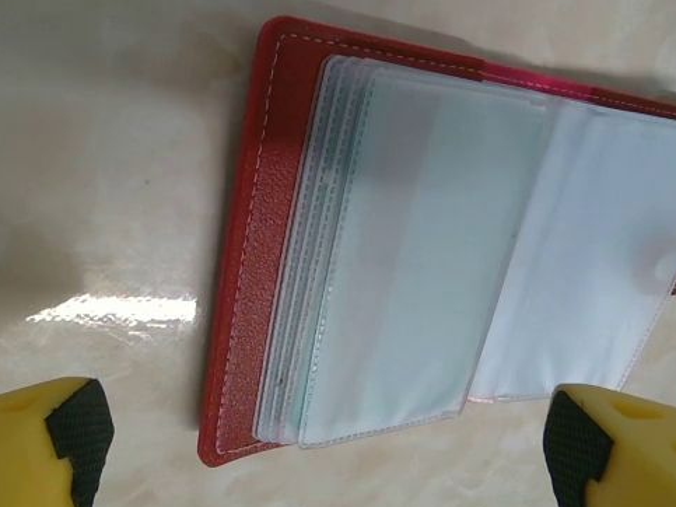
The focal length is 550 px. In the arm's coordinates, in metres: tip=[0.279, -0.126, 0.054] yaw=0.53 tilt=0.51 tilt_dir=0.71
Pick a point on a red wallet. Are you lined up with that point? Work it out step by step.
Red wallet: pixel (240, 286)
Where the gripper would land: (248, 311)
Error right in the picture ≈ -0.001 m
Error up in the picture ≈ 0.006 m
Picture right, in the arm's axes = (cos(yaw), sin(yaw)) = (cos(0.53), sin(0.53)) = (0.863, 0.506)
Picture up, in the arm's axes = (-sin(yaw), cos(yaw)) = (-0.506, 0.863)
Move = error right · picture right + error up · picture up = -0.001 · (0.863, 0.506) + 0.006 · (-0.506, 0.863) = (-0.004, 0.005) m
Target = tip + move = (0.279, -0.126) + (-0.004, 0.005) = (0.275, -0.121) m
Distance to move = √((-0.004)² + 0.005²) = 0.006 m
Lined up (within 0.02 m)? 0.006 < 0.02, so yes
